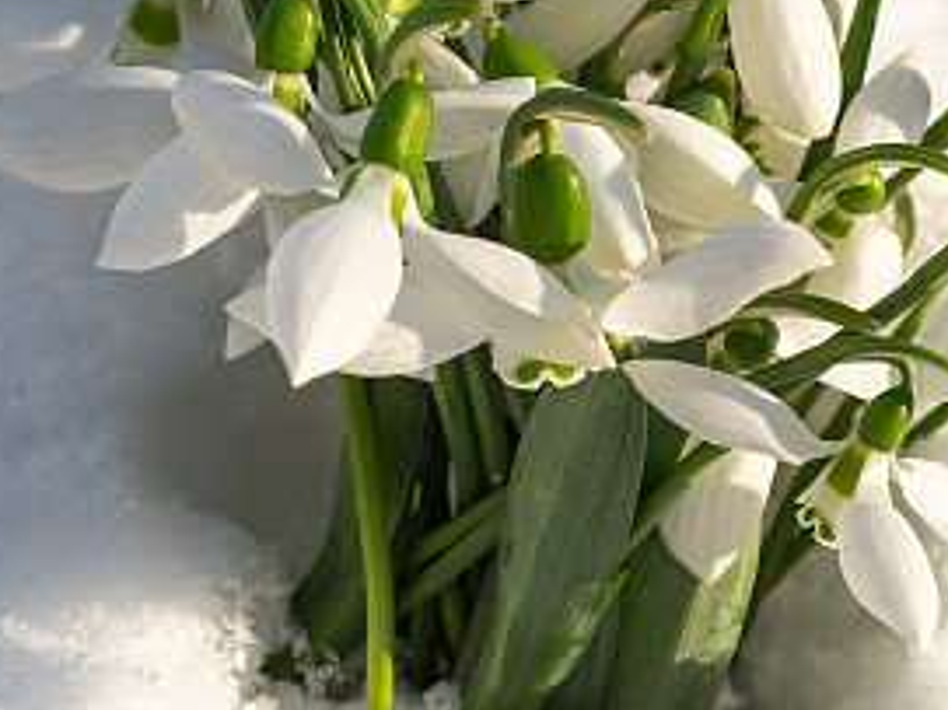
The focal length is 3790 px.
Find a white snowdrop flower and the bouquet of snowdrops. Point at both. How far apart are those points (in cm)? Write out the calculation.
White snowdrop flower: pixel (383, 348), depth ≈ 34.0 cm
Bouquet of snowdrops: pixel (603, 166), depth ≈ 34.4 cm
Difference across the image ≈ 2.6 cm
Depth difference = 34.4 - 34.0 = 0.4 cm
Distance = sqrt(difference across the image^2 + depth difference^2) = sqrt(2.6^2 + 0.4^2) = 2.6 cm
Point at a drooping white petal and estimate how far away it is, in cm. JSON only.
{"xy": [8, 33], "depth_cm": 37.8}
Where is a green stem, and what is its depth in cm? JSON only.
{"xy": [372, 575], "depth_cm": 38.1}
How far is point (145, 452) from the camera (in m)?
0.42
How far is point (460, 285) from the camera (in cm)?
33.6
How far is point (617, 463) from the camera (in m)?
0.37
